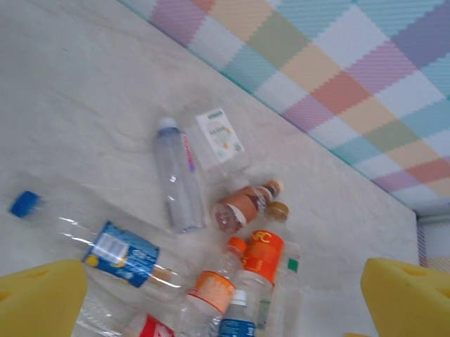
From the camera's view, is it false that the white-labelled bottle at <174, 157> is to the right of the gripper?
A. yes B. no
A
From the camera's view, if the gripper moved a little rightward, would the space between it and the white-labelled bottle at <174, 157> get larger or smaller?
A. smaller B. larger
B
